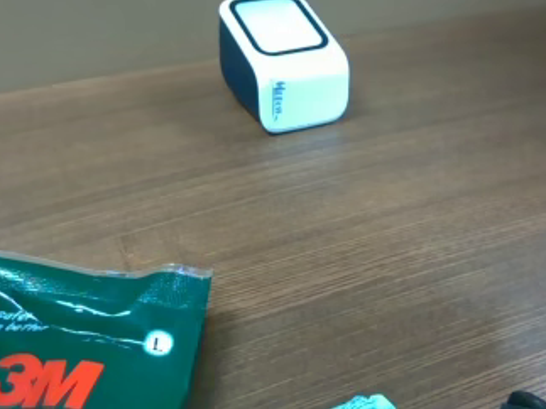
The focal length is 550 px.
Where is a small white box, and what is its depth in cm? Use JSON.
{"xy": [284, 61], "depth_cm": 46.1}
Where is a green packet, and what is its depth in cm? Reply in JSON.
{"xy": [51, 382], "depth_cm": 26.1}
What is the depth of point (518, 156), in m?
0.451
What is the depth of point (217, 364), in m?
0.293
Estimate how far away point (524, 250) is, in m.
0.358
